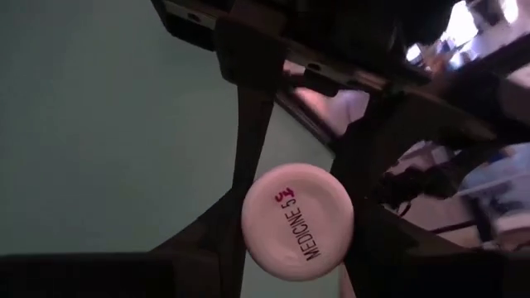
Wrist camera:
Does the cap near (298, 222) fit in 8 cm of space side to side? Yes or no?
Yes
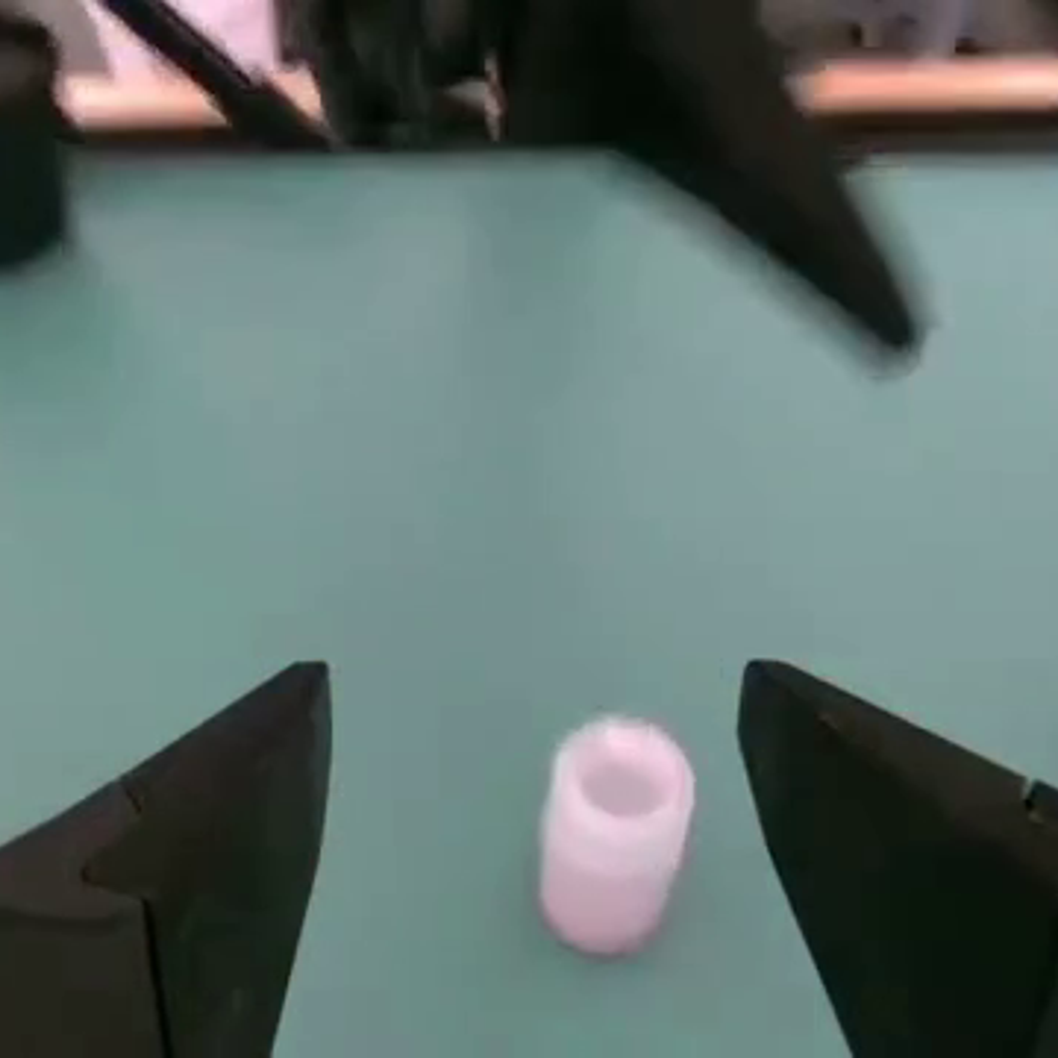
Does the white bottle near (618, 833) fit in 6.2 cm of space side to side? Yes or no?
Yes
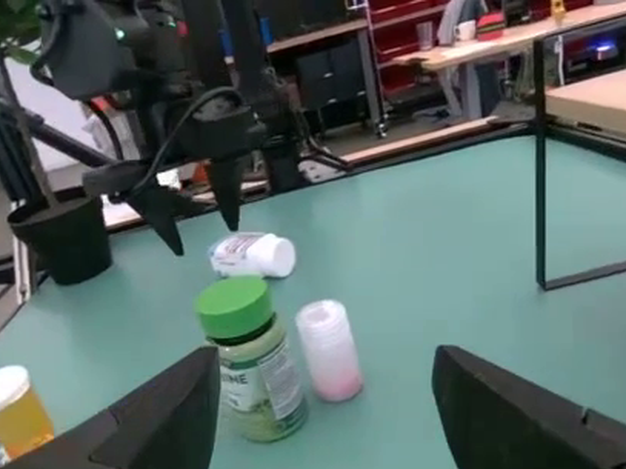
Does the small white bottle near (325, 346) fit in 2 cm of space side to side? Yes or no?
No
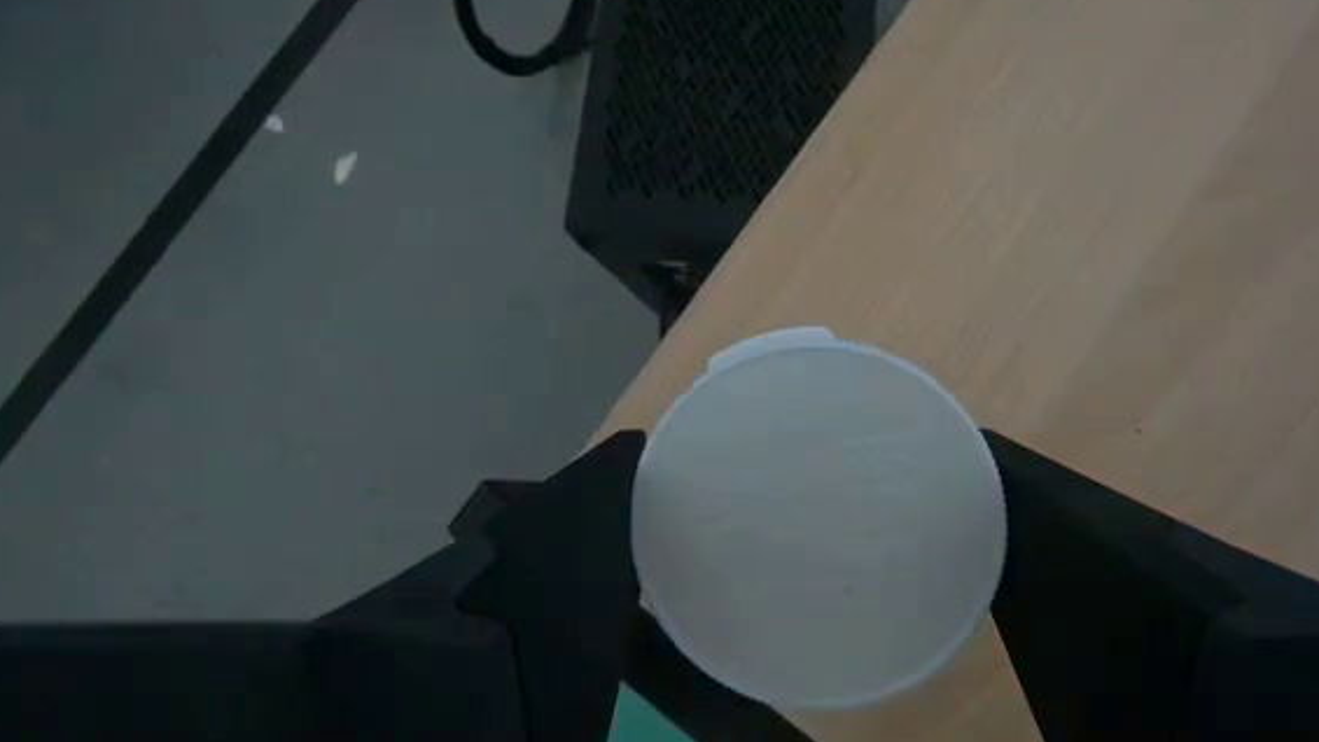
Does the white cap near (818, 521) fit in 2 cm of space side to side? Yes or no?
No
